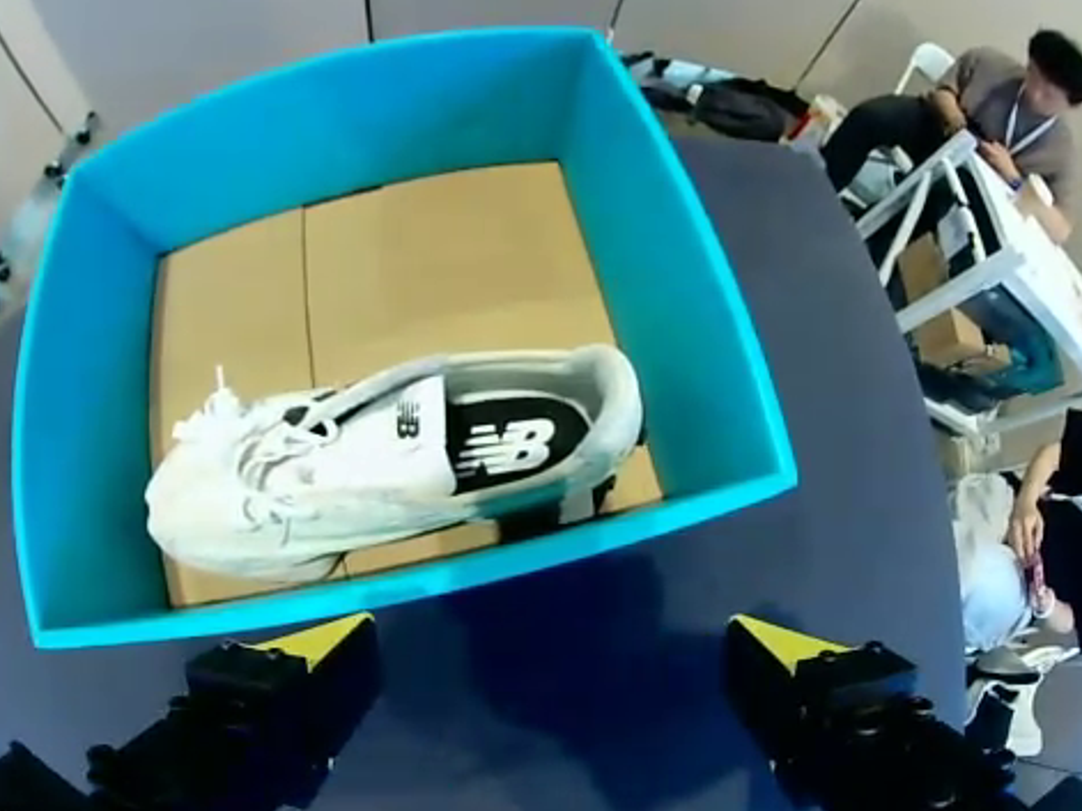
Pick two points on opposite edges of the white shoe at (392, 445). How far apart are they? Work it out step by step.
Real span ≈ 7.6 cm
Edges: (387, 370), (400, 542)
Span in the image = √((400 - 387)² + (542 - 370)²) = 172 px
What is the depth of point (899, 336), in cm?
39.3
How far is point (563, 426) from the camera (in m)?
0.240
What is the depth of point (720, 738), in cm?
29.4
